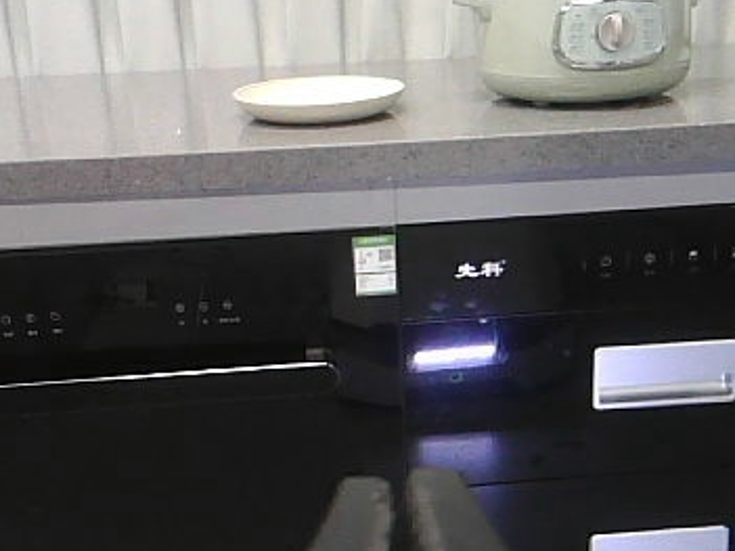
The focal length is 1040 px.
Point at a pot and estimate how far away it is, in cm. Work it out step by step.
Location: (574, 42)
Opposite edges: (483, 45), (690, 32)
Apparent span = √((690 - 483)² + (45 - 32)²) = 207 px
Physical span ≈ 22.4 cm
Depth = focal length × physical span / apparent span = 1040 × 22.4 / 207 = 112.5 cm
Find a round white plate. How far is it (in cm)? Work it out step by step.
Location: (308, 105)
Opposite edges: (235, 99), (394, 99)
Apparent span = 394 - 235 = 159 px
Physical span ≈ 17.6 cm
Depth = focal length × physical span / apparent span = 1040 × 17.6 / 159 = 115.1 cm
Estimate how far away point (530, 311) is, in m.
1.08
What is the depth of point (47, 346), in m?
1.07
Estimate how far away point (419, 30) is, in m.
1.62
